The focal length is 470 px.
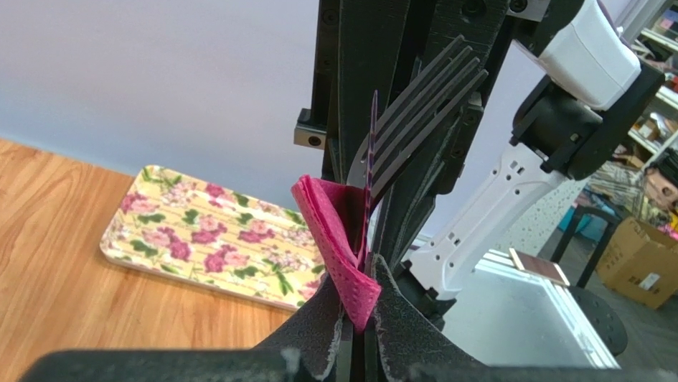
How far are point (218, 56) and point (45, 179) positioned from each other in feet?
0.940

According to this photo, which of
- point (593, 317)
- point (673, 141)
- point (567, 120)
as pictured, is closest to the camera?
point (567, 120)

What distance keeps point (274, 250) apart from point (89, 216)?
0.252 meters

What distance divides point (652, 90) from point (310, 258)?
0.502m

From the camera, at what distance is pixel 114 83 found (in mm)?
694

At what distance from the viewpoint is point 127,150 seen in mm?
749

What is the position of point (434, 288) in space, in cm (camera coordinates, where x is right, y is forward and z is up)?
(11.2, 53.5, -11.3)

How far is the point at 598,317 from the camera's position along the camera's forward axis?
4.583ft

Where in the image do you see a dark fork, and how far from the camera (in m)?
(425, 107), 0.156 m

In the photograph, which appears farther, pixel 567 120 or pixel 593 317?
pixel 593 317

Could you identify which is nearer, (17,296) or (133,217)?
(17,296)

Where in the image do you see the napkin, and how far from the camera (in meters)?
(332, 230), 0.105 meters

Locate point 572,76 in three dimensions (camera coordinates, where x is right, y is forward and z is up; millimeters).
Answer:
(191, 373, 93)

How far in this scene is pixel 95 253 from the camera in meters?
0.572

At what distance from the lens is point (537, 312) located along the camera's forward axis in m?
0.894

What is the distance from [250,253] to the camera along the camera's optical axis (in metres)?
0.682

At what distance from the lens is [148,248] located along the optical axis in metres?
0.609

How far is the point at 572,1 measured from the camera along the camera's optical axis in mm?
264

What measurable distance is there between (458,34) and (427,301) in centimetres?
42.9
